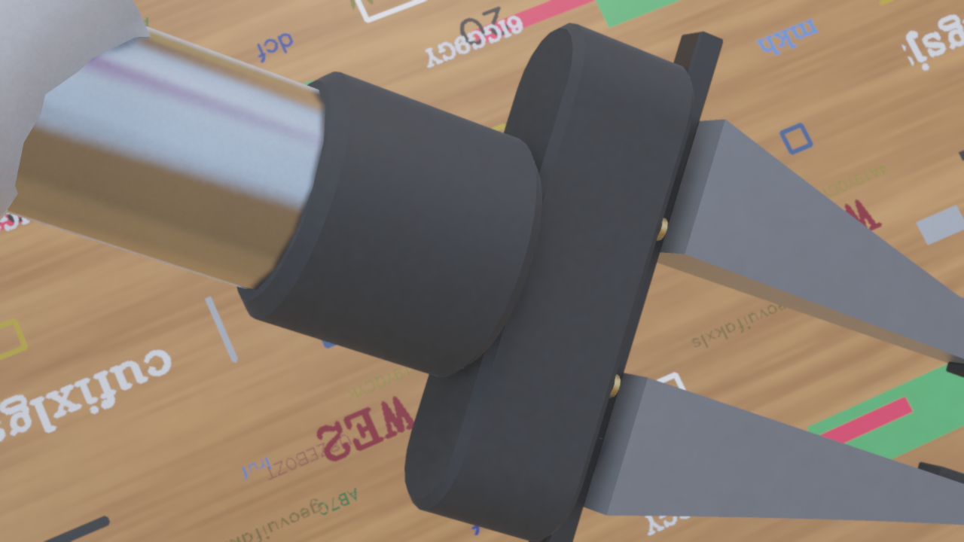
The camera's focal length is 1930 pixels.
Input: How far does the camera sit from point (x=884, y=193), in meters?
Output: ~0.754 m
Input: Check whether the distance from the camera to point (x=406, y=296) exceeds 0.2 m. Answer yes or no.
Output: yes
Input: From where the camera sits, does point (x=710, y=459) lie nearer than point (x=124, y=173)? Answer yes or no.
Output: no
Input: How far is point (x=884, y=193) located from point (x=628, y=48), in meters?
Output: ~0.376 m
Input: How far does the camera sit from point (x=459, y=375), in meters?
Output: ~0.393 m
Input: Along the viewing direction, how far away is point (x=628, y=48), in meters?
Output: ~0.401 m
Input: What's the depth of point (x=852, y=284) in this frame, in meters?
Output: ~0.418 m
